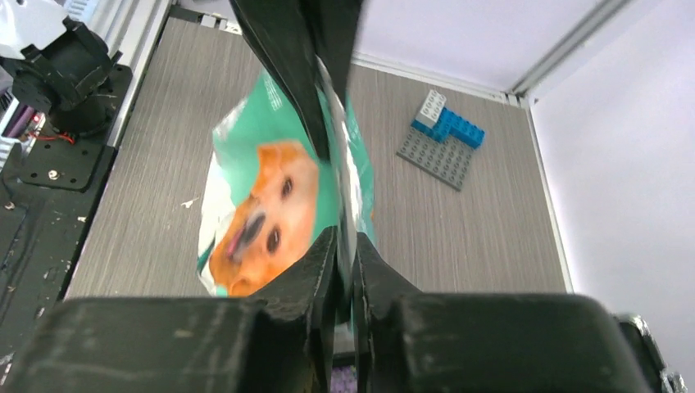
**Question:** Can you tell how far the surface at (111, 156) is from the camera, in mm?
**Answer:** 455 mm

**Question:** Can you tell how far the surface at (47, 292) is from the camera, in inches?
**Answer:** 14.9 in

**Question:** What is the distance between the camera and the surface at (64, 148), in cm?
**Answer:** 43.5 cm

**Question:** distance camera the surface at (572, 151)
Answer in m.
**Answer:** 0.655 m

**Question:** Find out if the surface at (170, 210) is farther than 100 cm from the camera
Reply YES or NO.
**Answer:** NO

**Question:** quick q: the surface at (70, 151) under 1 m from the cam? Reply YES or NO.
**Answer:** YES

